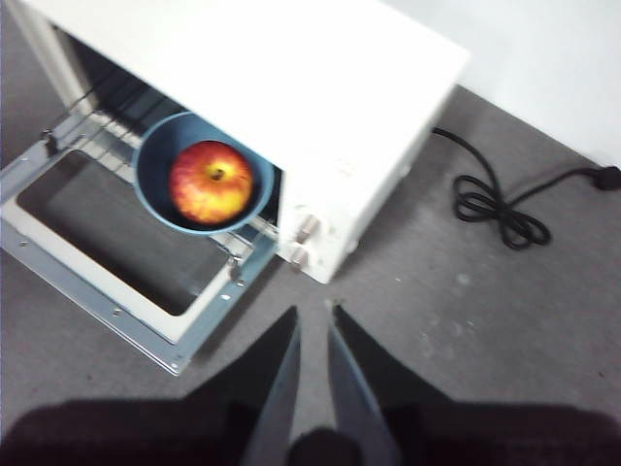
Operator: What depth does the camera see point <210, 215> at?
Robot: about 0.378 metres
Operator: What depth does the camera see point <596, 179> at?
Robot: about 0.594 metres
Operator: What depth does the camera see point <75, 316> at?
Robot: about 0.455 metres
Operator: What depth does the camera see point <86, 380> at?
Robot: about 0.432 metres
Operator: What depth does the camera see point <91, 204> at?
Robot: about 0.505 metres
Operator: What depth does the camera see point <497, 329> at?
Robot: about 0.507 metres
